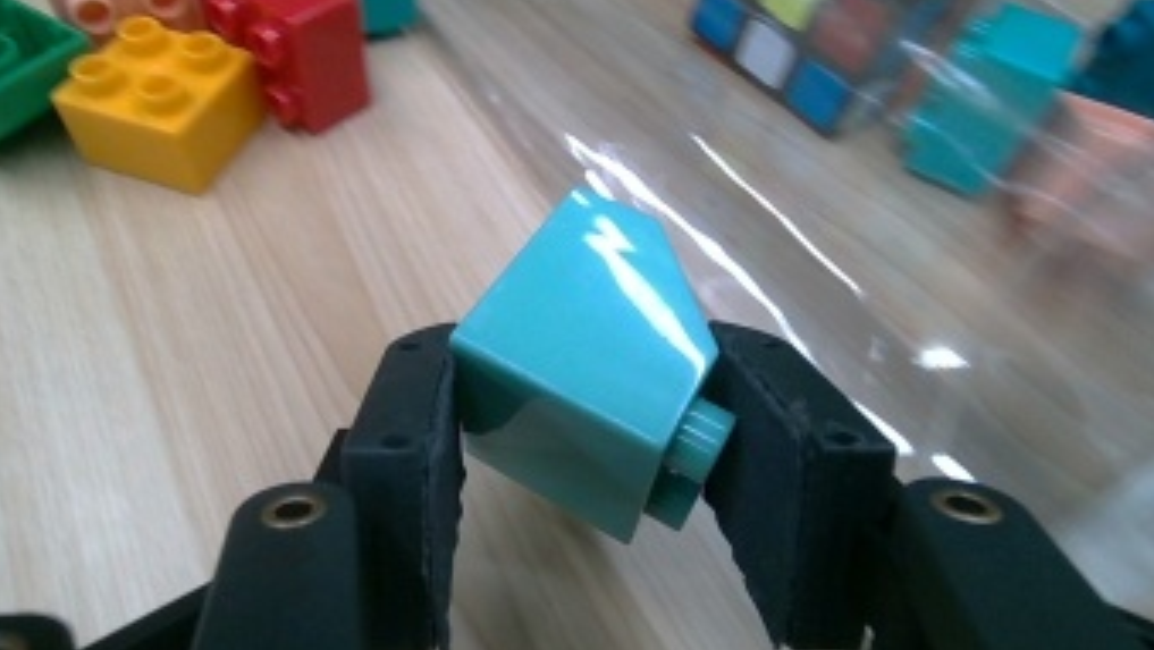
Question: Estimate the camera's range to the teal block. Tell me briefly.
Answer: The distance between the lens and the teal block is 77 mm.

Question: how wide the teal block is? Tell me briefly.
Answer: The teal block is roughly 29 mm across.

